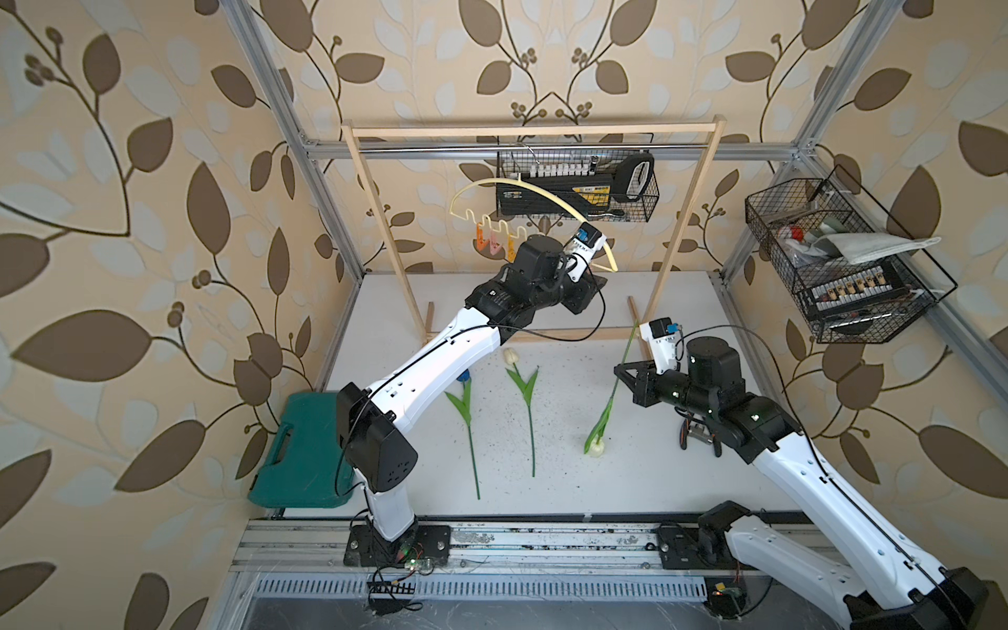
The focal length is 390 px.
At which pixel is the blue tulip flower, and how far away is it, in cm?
(465, 406), 93.3 cm
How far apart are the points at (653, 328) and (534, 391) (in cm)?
40.6
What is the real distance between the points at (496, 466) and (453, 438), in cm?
12.1
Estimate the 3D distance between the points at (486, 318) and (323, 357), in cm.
76.9
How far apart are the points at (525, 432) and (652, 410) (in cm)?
34.8
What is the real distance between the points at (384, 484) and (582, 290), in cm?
40.6
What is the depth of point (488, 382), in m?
1.00
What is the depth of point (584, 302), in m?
0.65
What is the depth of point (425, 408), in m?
0.49
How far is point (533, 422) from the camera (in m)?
0.92
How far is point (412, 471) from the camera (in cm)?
51.9
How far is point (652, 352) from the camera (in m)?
0.65
